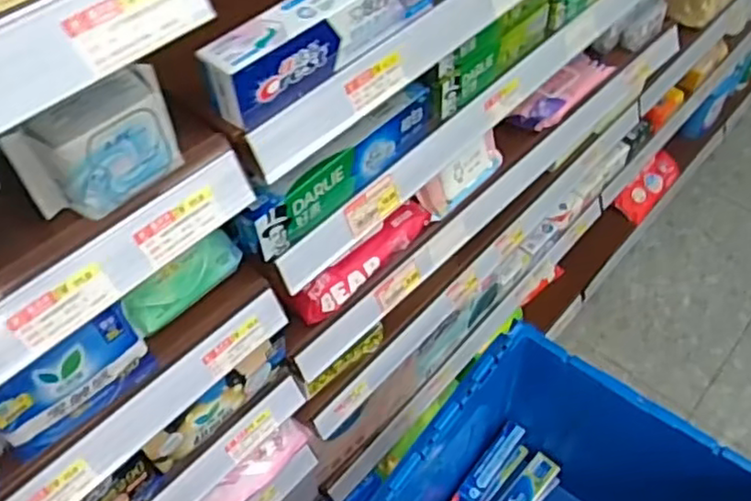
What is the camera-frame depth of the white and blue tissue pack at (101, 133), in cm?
42.9
